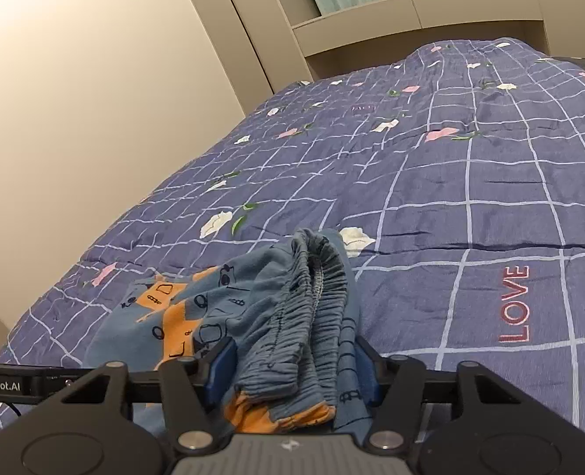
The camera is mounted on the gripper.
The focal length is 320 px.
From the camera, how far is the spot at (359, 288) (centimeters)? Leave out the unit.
19.3
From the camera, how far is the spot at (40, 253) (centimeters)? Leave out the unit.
103.5
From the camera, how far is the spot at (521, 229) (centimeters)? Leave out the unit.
17.3
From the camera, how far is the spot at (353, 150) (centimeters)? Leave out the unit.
42.5
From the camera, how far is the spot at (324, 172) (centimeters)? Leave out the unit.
39.6
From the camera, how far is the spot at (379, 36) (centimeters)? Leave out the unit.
142.5
